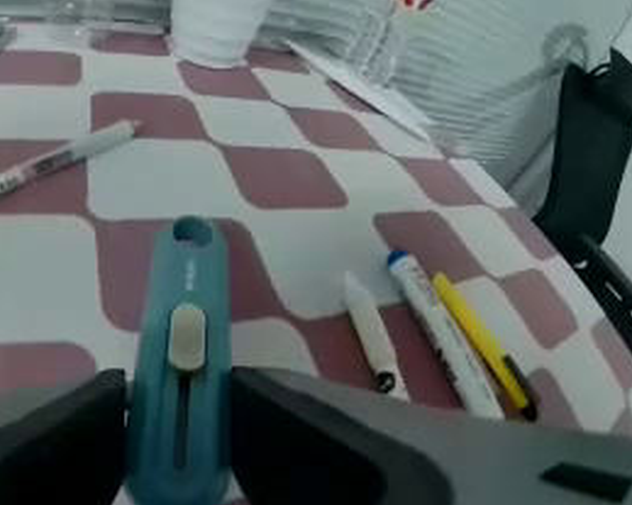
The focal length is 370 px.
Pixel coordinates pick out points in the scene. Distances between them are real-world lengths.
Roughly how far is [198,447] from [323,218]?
17.3 centimetres

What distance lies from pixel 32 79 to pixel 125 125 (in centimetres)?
10.5

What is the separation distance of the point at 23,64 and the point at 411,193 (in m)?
0.347

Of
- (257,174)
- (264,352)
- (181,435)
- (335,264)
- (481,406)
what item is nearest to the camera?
(181,435)

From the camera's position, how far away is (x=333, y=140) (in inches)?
12.74

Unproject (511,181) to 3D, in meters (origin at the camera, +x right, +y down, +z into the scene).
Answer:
(0.826, -0.267, 1.567)

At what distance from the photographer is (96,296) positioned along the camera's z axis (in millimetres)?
141

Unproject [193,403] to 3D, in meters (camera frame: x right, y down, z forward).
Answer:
(-0.033, 0.045, 0.101)

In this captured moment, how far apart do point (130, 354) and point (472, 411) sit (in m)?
0.166

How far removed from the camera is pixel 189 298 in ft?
0.381

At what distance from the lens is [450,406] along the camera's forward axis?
0.199 m

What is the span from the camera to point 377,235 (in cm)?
26.2

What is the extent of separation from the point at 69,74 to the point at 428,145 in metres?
0.368

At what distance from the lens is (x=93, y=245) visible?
155 mm

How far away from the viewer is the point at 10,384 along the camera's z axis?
0.102 metres

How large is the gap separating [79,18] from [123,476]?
357 mm

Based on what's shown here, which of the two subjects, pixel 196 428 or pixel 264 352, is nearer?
pixel 196 428

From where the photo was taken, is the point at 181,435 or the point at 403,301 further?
the point at 403,301

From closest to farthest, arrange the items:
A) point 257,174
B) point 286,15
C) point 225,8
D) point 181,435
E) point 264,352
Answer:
point 181,435 → point 264,352 → point 257,174 → point 225,8 → point 286,15

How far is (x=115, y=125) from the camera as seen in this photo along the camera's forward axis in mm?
200

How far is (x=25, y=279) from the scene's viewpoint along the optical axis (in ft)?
0.414

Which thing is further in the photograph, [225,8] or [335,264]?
[225,8]

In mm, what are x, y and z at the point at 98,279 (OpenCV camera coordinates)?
(-95, 15, 146)
